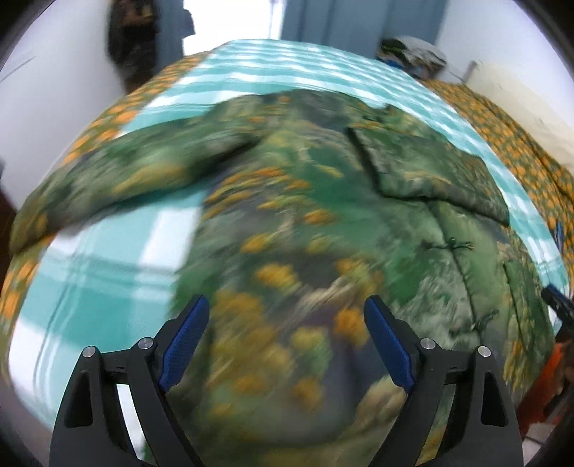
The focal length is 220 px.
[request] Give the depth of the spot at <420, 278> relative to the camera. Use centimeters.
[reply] Approximately 15.9 centimeters
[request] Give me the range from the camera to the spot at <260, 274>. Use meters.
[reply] Approximately 0.154 meters
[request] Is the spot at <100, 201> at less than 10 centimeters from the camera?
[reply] No
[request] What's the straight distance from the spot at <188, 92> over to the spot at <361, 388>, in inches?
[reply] Approximately 22.1 inches
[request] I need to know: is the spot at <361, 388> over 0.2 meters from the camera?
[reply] No
